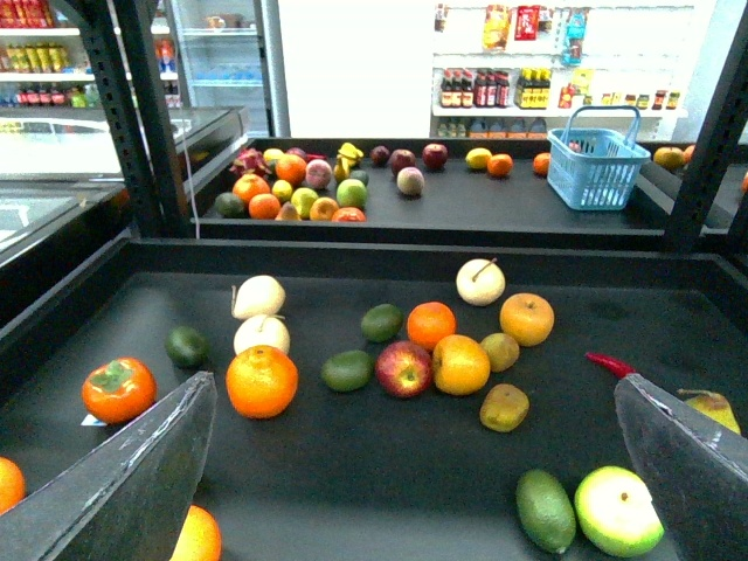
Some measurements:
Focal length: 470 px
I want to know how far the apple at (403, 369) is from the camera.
66.1 centimeters

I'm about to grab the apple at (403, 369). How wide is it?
8.1 centimeters

